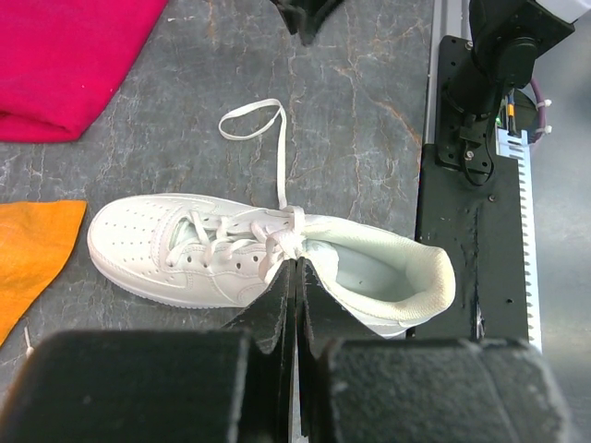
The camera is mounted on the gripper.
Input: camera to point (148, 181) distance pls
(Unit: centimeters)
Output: 35.4 centimeters.
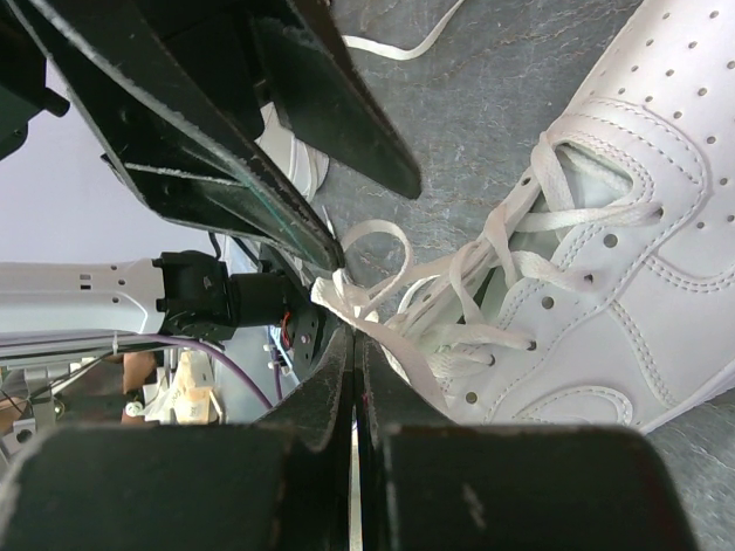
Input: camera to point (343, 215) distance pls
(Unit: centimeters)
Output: 42.7 centimeters.
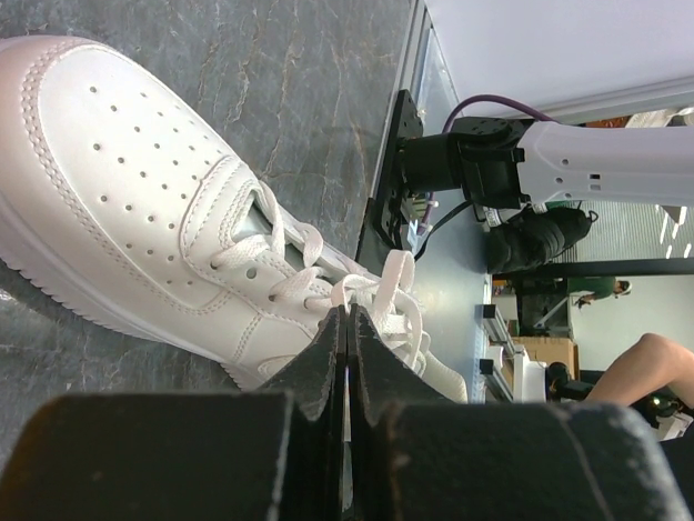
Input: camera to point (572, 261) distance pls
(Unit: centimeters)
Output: 422.5 centimeters.
